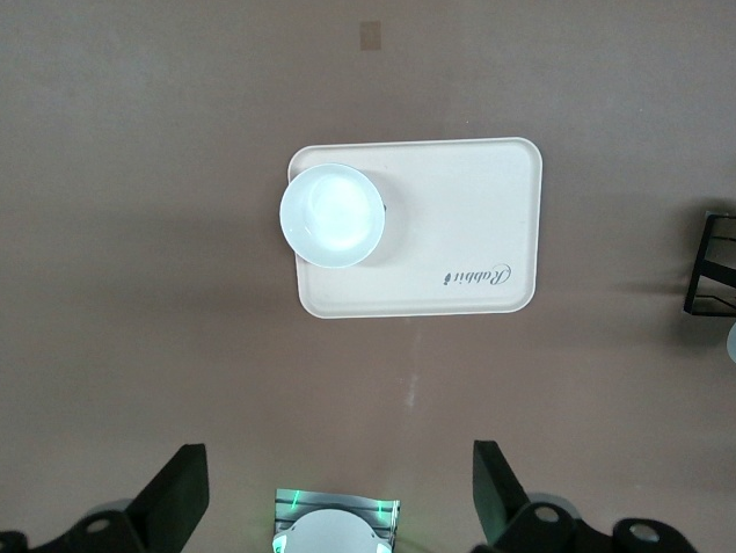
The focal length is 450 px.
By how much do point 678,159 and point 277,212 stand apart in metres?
0.495

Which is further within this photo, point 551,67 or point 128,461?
point 128,461

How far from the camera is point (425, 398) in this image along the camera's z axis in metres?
0.634

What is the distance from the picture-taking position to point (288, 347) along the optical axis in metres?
0.619

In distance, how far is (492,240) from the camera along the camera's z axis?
0.571 m

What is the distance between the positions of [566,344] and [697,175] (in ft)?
0.860

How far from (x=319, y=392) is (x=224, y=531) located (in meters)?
0.300

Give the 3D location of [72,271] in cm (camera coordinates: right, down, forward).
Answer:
(-39.5, -0.6, 59.8)

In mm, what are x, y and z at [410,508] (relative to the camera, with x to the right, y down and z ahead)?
(66, 358, 686)

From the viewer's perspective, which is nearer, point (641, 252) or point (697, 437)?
point (641, 252)

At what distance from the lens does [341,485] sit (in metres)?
0.678

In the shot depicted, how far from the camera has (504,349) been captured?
2.006 feet

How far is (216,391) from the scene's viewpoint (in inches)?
25.21

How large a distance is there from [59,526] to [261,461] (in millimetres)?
359

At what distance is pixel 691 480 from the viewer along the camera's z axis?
657 mm

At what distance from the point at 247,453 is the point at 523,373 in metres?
0.419

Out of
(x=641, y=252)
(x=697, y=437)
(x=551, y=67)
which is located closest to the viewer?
(x=551, y=67)

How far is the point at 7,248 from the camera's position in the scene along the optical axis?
23.27 inches

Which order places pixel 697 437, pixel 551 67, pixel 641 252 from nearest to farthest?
pixel 551 67 < pixel 641 252 < pixel 697 437

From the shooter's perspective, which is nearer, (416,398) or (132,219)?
(132,219)

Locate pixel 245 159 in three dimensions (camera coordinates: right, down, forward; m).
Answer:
(-0.151, -0.144, 0.552)

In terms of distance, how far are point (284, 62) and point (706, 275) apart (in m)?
0.575

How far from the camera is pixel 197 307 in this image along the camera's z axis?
1.991 ft
